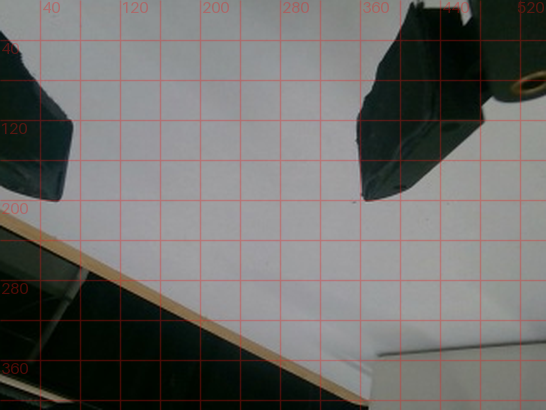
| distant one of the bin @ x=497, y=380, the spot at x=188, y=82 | the bin @ x=497, y=380 |
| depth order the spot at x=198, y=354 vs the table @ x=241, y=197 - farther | the spot at x=198, y=354 |
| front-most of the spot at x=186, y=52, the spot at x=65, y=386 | the spot at x=186, y=52 |
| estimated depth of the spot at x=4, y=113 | 3 in |
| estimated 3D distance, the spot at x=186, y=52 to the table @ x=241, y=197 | 4 in |
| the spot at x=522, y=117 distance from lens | 7 in |
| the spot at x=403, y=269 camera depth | 11 in |
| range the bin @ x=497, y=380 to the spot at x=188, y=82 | 13 in |
